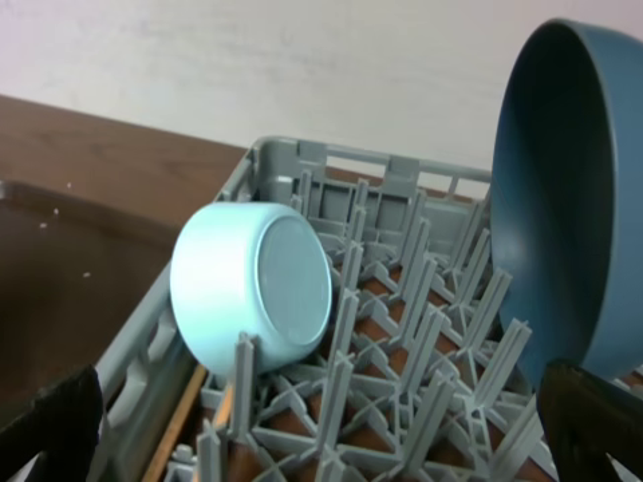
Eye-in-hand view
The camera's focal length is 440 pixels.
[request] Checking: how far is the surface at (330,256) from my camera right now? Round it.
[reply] about 43 centimetres
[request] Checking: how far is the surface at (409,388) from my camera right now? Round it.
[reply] about 30 centimetres
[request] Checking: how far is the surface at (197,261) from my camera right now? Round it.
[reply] about 24 centimetres
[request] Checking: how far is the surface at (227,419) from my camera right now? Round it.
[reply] about 26 centimetres
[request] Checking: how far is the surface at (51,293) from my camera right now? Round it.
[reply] about 36 centimetres
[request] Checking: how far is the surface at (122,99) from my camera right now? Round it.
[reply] about 66 centimetres
